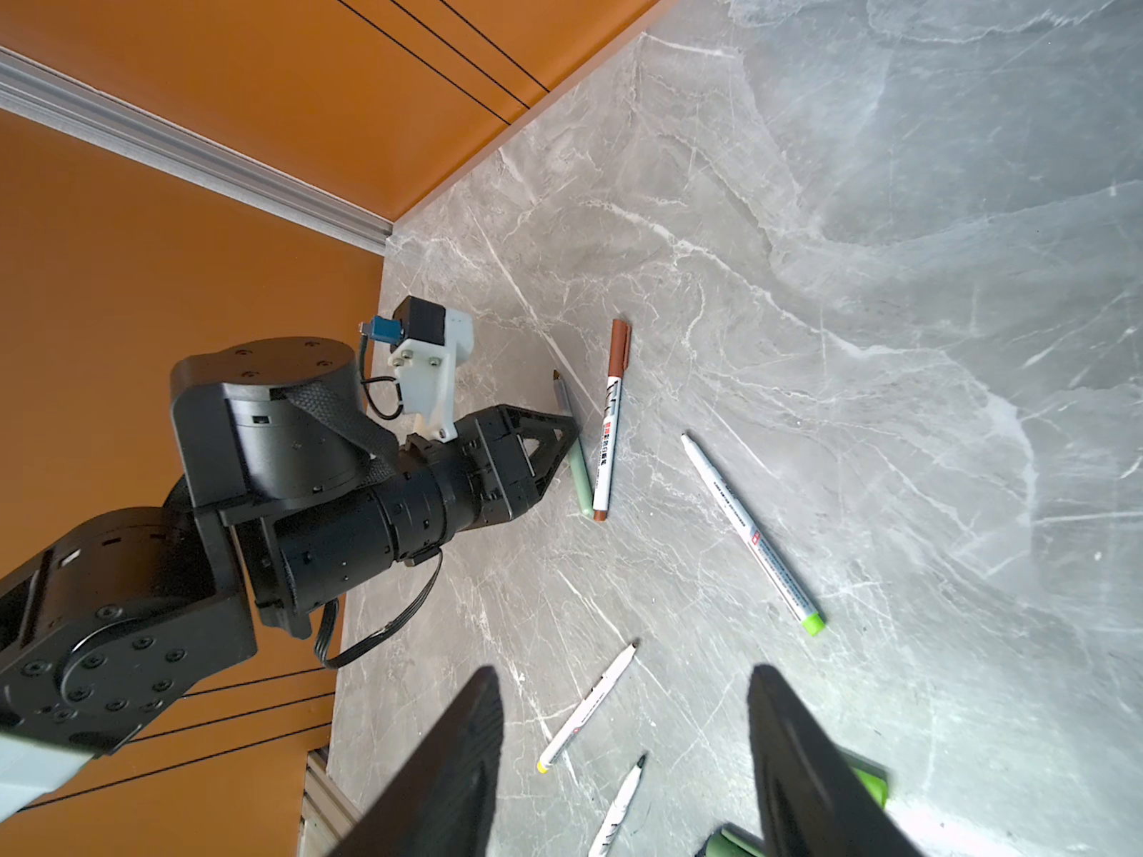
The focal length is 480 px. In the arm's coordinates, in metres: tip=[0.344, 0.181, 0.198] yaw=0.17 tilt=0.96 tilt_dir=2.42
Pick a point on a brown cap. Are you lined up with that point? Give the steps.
Brown cap: pixel (619, 361)
Spot straight below the gripper: (886, 601)
Error right in the image ≈ -0.165 m
Error up in the image ≈ 0.146 m
Image right, in the arm's axes = (cos(yaw), sin(yaw)) = (cos(0.17), sin(0.17)) = (0.986, 0.169)
Image up, in the arm's axes = (-sin(yaw), cos(yaw)) = (-0.169, 0.986)
Move = error right * image right + error up * image up = -0.165 * (0.986, 0.169) + 0.146 * (-0.169, 0.986) = (-0.187, 0.116) m
Target = tip + move = (0.344, 0.181) + (-0.187, 0.116) = (0.157, 0.297) m
Distance to move = sqrt((-0.187)^2 + 0.116^2) = 0.220 m
Lined up (within 0.02 m)? 0.220 >= 0.02, so no
